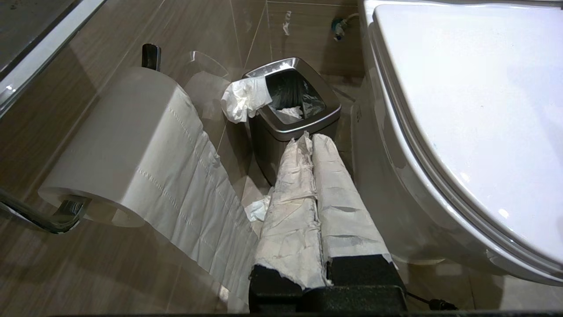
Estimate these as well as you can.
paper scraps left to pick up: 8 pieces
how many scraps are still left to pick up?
8 pieces
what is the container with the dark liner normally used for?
holding trash
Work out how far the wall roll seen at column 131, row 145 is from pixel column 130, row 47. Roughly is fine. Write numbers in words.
one hundred sixty-two millimetres
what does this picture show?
a robot gripper with wrapped fingers pointing toward a small trash bin between a toilet and a hanging toilet paper roll.
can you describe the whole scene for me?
this is a bathroom corner with a white toilet on the right and a roll of toilet paper hanging on the brown tiled wall at left. a small trash bin sits between them with some crumpled white paper at its rim. the gripper's two fingers, wrapped in a whitish torn covering, reach in from the bottom.
